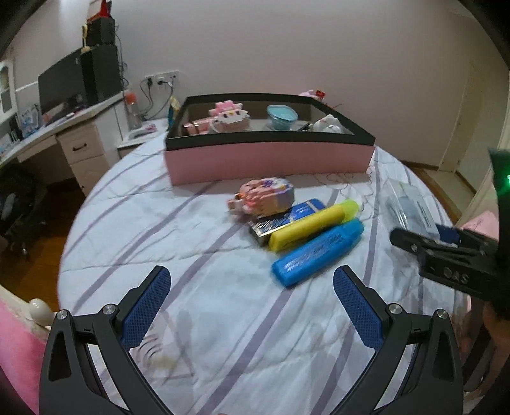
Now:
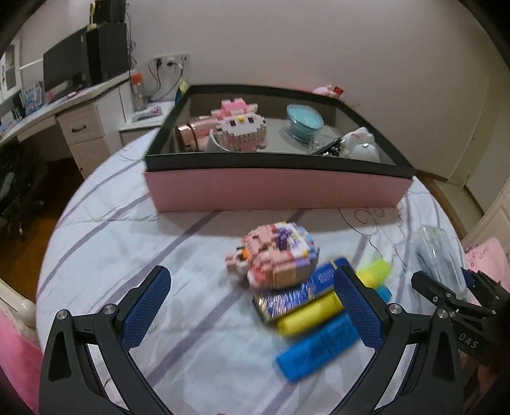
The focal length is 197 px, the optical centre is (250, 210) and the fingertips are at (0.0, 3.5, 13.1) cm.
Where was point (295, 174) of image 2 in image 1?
[273, 145]
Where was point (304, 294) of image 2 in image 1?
[287, 220]
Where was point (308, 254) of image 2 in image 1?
[285, 187]
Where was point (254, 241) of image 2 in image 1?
[246, 187]
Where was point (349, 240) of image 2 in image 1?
[322, 192]
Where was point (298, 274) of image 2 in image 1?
[279, 200]
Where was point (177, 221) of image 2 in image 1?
[188, 188]
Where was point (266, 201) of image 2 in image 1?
[255, 169]
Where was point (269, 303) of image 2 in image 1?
[261, 225]
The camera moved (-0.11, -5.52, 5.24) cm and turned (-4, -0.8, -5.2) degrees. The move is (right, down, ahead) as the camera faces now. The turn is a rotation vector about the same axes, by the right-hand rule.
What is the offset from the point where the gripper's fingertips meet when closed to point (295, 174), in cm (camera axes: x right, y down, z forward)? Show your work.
In image 1: (273, 145)
Lens distortion: small
With the camera's turn undone = (273, 145) rotated by (4, 0.8, 5.2) degrees = (283, 132)
Shift in y = 132 - 174 = -42 px
Pixels from centre = 132 - 210 = -78 px
Depth = (focal length * move down - pixels from centre * move ahead) / shift = (197 * (-5.52) - (-78) * 5.24) / (-42) = (-1087.44 - (-408.72)) / (-42) = -678.72 / (-42) = 16.2 cm
Right of the camera = (x - centre x) * depth / focal length = (295 - 250) * 16.2 / 197 = 3.7 cm
Down from the camera = (y - centre y) * depth / focal length = (174 - 210) * 16.2 / 197 = -3.0 cm
Offset = (right, down, depth) - fingertips = (3.7, -3.0, 16.2) - (0.0, 3.5, 13.1) = (3.7, -6.5, 3.1) cm
Between the fingers? no
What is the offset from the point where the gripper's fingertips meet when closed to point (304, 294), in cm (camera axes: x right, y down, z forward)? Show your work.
In image 1: (287, 220)
Lens distortion: too large to triangulate
Depth by eye ~ 11.7 cm
Right of the camera ~ 3.6 cm
Down from the camera ~ 5.5 cm
Offset = (right, down, depth) - fingertips = (3.6, 5.5, 11.7) - (0.0, 3.5, 13.1) = (3.6, 2.0, -1.4) cm
Between the fingers? maybe
